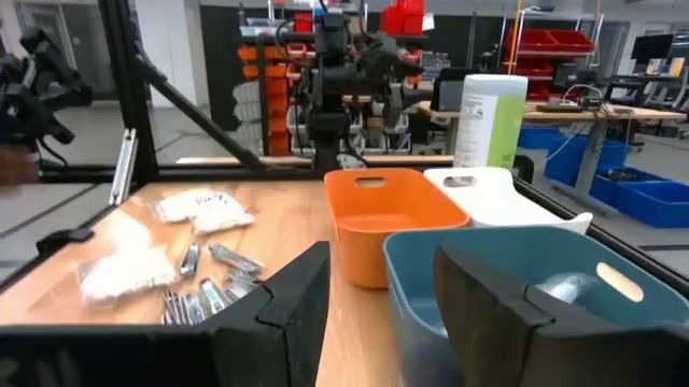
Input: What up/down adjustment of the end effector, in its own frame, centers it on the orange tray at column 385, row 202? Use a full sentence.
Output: For the arm to point straight at the orange tray at column 385, row 202, its up/down shift in the gripper's frame is 0.145 metres down.
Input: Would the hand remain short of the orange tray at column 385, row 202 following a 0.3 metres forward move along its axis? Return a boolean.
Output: true
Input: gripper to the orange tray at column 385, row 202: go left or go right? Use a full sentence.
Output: For alignment with the orange tray at column 385, row 202, the direction of travel is right.
